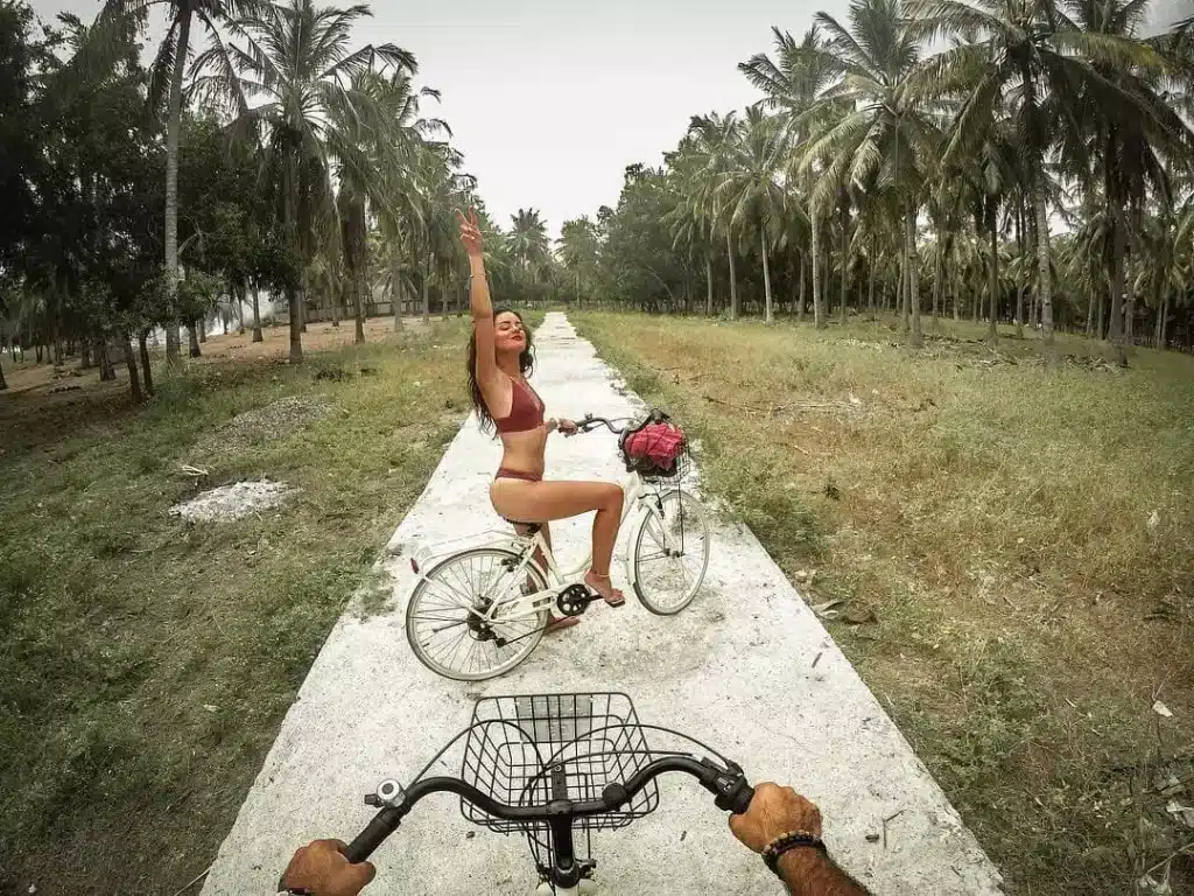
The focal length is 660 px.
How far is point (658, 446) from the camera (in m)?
3.619
